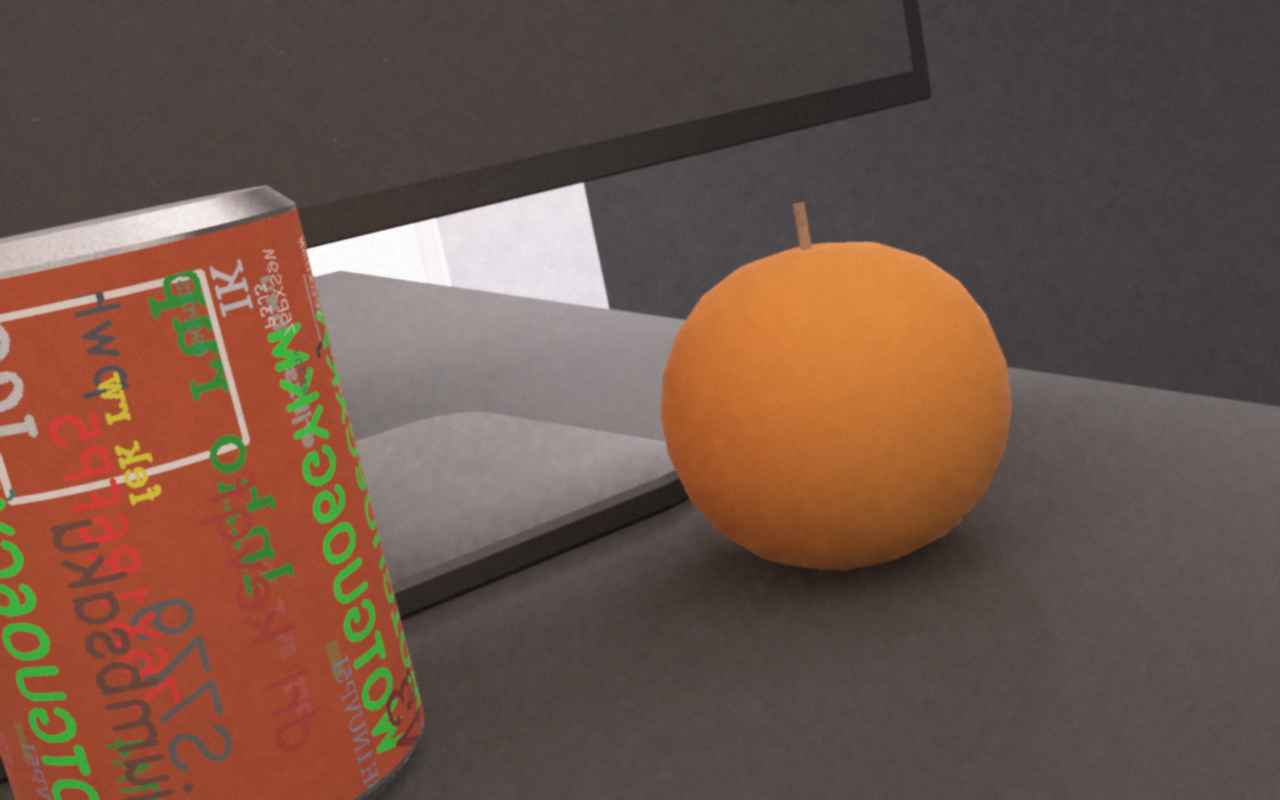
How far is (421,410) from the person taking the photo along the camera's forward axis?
0.586m

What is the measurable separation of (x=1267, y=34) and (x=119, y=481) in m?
0.622

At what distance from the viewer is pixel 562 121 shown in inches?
17.42

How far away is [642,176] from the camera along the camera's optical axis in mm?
1334

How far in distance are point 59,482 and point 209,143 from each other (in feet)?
0.622

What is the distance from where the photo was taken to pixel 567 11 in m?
0.441

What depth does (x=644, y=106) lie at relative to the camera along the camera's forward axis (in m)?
0.460

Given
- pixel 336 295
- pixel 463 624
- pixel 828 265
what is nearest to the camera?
pixel 828 265

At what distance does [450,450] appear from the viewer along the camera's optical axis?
0.458 meters

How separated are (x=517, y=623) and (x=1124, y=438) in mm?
168

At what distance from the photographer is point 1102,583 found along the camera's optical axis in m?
0.276

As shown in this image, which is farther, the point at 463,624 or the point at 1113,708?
the point at 463,624

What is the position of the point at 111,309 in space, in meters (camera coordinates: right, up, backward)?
(-0.081, 0.014, -0.209)

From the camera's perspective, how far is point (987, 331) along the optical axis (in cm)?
29.4

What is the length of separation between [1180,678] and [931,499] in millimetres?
65

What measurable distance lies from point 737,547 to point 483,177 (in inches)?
6.17

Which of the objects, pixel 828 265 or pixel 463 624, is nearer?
pixel 828 265

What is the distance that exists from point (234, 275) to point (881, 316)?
0.128 meters

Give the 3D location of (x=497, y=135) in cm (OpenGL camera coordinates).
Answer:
(-4.5, 8.3, -42.9)

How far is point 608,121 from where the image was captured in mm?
452

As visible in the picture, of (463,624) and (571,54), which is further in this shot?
(571,54)

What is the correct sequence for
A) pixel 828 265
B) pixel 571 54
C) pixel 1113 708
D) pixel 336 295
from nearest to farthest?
pixel 1113 708 < pixel 828 265 < pixel 571 54 < pixel 336 295

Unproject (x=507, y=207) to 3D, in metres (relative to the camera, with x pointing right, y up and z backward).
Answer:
(-0.348, 0.505, -3.587)
